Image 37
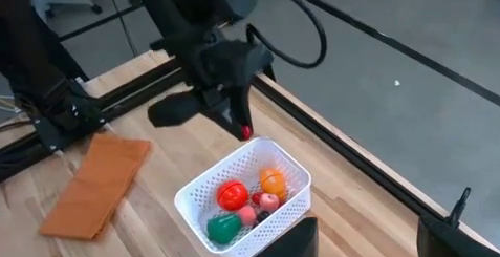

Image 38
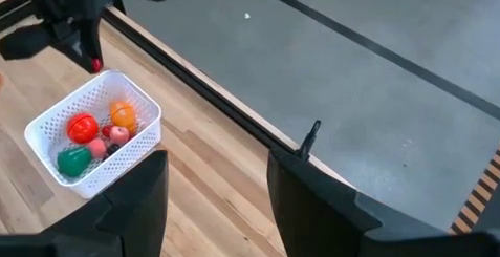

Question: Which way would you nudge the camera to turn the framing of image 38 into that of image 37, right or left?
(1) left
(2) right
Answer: (1)

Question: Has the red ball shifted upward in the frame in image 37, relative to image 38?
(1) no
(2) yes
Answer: (1)

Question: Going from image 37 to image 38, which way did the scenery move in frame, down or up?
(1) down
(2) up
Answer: (2)

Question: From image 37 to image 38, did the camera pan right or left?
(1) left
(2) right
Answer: (2)

